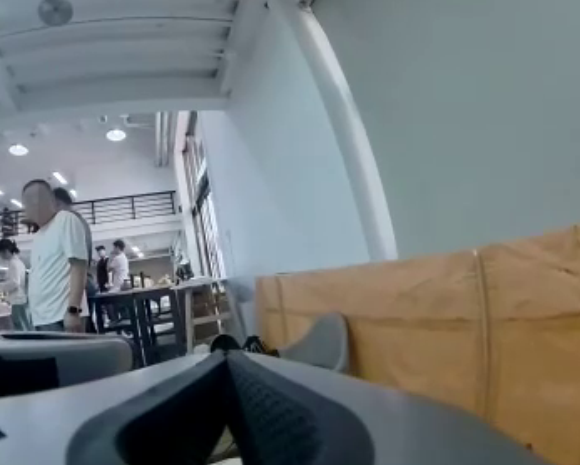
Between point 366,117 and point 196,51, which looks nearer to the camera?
point 366,117

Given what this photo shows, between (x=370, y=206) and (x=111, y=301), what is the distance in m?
2.307

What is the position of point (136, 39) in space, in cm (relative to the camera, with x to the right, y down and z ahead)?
(-108.8, -151.2, 138.7)

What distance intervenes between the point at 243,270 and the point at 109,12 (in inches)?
97.57

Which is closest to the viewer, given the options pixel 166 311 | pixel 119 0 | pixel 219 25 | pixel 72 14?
pixel 72 14

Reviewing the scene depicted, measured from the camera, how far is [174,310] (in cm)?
223.1

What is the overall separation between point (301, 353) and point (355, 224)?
2.343 feet

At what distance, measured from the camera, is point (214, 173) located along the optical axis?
3013mm

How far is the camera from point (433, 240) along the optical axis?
102.2 cm

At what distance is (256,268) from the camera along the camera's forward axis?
2207 millimetres

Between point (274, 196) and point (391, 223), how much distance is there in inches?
32.95

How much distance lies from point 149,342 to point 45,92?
266.0cm

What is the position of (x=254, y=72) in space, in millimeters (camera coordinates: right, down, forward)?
(-215, -1211, 1709)

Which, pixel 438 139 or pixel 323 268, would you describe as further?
pixel 323 268

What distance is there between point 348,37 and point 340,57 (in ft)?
0.384

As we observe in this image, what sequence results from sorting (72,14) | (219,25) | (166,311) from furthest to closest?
1. (166,311)
2. (219,25)
3. (72,14)

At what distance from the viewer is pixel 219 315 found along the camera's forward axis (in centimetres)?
201.5

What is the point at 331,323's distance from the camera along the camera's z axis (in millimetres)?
1212

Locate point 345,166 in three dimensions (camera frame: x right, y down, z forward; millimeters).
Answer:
(254, -294, 1141)

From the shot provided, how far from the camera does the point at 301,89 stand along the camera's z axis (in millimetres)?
1293

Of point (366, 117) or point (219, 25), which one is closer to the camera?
point (366, 117)

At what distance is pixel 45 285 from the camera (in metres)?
0.937

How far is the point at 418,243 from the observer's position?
1080 millimetres
